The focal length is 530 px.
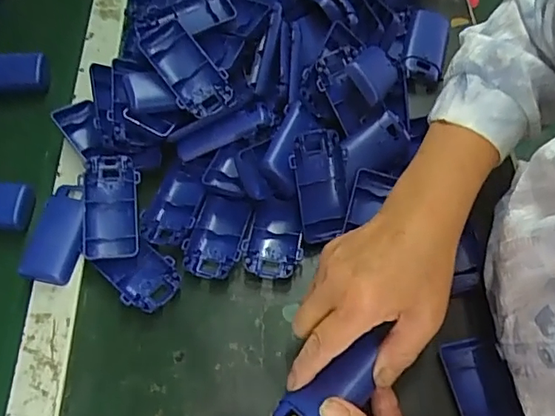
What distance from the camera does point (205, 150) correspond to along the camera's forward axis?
48.3 centimetres

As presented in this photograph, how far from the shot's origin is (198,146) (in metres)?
0.482

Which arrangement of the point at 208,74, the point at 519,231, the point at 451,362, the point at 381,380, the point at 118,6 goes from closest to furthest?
1. the point at 519,231
2. the point at 381,380
3. the point at 451,362
4. the point at 208,74
5. the point at 118,6

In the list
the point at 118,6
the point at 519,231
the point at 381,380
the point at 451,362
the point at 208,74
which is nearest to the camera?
the point at 519,231

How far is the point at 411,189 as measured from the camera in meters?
0.368

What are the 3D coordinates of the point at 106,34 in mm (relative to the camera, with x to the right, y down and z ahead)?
(-181, -184, 565)

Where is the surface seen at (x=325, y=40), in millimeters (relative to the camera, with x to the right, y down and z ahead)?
(45, -155, 493)

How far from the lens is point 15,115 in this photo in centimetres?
55.0

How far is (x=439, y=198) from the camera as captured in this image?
1.165ft

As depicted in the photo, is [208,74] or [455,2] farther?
[455,2]

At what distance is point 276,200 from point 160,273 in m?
0.118

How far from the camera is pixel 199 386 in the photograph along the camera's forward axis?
413mm

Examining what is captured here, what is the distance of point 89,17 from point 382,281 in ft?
1.445

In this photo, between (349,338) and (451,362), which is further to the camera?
(451,362)

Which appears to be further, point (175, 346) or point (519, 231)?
point (175, 346)

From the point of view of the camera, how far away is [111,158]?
0.471 m

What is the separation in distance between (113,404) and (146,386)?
0.028 m

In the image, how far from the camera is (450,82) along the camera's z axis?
0.392 meters

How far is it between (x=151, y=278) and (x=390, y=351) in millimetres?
210

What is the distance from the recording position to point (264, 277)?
0.446 m

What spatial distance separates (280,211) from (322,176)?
0.051 meters

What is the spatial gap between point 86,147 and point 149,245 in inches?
4.80

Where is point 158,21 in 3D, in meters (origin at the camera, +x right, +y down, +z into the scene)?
(-0.109, -0.171, 0.490)
